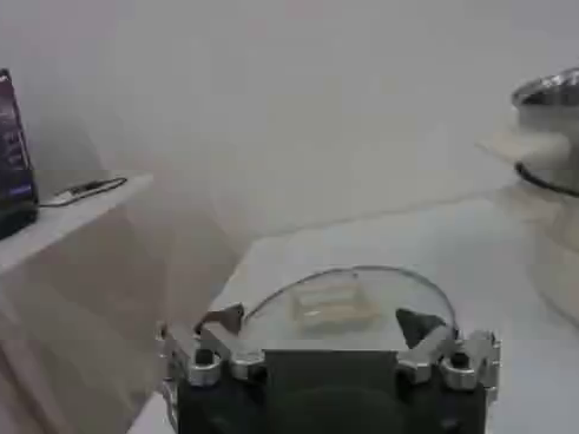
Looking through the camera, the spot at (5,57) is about 0.838 metres away.
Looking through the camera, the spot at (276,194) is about 0.824 metres away.
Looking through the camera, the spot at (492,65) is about 0.633 metres away.
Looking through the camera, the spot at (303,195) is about 0.811 metres away.
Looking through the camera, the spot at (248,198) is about 0.845 metres away.
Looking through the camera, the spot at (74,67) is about 0.811 metres away.
